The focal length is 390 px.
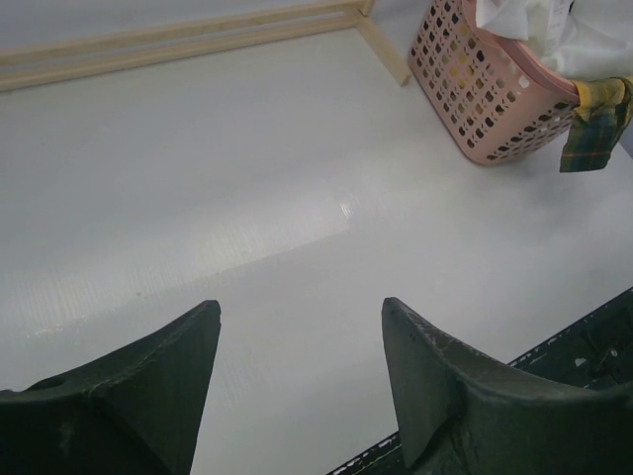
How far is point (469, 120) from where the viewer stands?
0.517 metres

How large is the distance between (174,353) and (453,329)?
0.397 m

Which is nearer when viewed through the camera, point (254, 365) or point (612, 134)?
point (254, 365)

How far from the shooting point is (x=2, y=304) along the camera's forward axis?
33.4cm

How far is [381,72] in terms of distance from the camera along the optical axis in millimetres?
589

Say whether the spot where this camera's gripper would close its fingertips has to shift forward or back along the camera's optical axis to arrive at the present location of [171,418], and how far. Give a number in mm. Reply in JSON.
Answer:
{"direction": "back", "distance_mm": 52}

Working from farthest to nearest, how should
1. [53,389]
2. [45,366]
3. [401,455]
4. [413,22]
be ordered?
[413,22] → [401,455] → [45,366] → [53,389]

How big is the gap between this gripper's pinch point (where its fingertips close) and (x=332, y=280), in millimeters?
279

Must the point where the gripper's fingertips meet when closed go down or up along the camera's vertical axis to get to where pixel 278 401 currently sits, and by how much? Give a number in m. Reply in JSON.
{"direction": "down", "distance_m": 0.126}

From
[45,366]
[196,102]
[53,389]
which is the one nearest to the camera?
[53,389]

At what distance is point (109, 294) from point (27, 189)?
0.458 ft

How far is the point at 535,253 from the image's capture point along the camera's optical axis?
0.518 metres

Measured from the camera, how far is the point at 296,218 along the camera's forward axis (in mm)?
445

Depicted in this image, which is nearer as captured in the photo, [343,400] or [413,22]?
[343,400]

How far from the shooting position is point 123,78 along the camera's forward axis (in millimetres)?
462

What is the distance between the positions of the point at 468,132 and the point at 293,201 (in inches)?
10.49

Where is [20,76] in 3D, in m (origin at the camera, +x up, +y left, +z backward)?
(0.178, 0.327, -0.412)

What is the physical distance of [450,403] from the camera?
7.6cm

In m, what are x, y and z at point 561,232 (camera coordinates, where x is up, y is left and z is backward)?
(0.013, -0.345, -0.548)

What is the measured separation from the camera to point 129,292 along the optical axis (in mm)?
366

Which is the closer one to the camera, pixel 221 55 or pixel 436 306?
pixel 436 306

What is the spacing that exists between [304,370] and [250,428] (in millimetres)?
71

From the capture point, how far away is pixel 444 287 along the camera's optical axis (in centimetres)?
45.9

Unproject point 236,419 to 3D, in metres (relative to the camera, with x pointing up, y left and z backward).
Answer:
(-0.161, 0.077, -0.346)

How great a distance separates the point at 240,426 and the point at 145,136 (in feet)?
1.076

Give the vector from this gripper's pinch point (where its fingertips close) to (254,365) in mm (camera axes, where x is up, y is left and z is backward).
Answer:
(-95, 56, -220)

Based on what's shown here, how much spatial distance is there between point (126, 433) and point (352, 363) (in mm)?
340
